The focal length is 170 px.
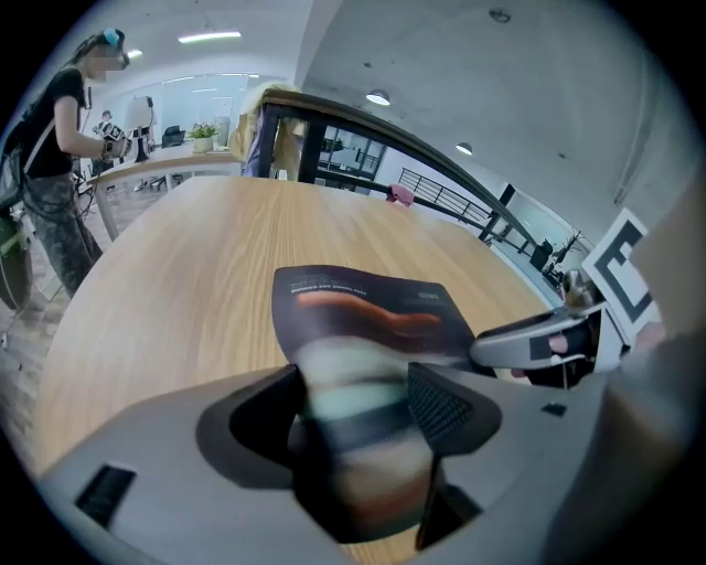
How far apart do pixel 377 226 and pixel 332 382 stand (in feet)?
1.003

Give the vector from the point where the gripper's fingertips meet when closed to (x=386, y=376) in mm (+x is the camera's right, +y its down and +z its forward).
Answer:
(18, 21, 10)

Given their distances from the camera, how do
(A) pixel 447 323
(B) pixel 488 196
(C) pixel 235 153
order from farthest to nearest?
(B) pixel 488 196, (C) pixel 235 153, (A) pixel 447 323

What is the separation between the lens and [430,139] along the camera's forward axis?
436.9cm

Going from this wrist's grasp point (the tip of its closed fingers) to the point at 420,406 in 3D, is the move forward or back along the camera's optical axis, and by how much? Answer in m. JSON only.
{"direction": "back", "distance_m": 0.039}

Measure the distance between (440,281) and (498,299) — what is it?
0.176m

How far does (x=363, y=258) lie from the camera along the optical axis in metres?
0.226

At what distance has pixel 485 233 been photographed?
109.7 centimetres

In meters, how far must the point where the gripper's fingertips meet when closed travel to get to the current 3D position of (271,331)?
0.071

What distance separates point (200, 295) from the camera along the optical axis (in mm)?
111

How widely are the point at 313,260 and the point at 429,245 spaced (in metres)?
0.287

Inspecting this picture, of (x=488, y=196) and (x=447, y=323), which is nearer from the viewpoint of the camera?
(x=447, y=323)

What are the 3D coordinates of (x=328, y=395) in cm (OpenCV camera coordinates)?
(-1.6, 7.2, 9.2)

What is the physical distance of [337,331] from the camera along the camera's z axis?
0.128 metres

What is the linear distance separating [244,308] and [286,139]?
650mm

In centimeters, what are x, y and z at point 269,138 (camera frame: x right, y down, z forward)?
(-25.8, -44.6, 38.2)

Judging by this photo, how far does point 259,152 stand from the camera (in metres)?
0.405

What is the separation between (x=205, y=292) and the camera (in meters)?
0.114

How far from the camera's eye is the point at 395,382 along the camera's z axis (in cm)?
12.1

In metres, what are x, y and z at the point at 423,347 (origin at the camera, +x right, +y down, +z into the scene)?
(0.065, 0.060, 0.142)

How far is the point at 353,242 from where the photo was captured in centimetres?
25.1

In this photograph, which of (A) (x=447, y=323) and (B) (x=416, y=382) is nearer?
(B) (x=416, y=382)

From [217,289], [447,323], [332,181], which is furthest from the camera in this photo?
[332,181]

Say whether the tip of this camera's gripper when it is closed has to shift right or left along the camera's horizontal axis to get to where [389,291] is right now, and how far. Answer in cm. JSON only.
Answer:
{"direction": "right", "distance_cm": 3.4}

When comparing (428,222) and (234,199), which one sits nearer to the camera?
(234,199)

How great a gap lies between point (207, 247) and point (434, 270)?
32.8 centimetres

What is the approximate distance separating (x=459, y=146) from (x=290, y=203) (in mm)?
5933
